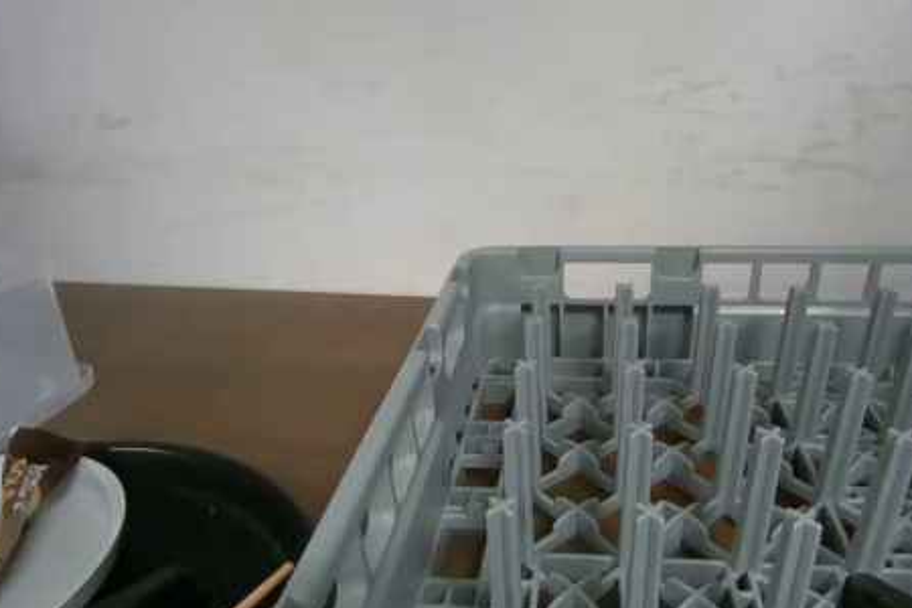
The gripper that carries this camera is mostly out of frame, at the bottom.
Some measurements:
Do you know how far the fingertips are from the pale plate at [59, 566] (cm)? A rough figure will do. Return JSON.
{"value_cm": 35}
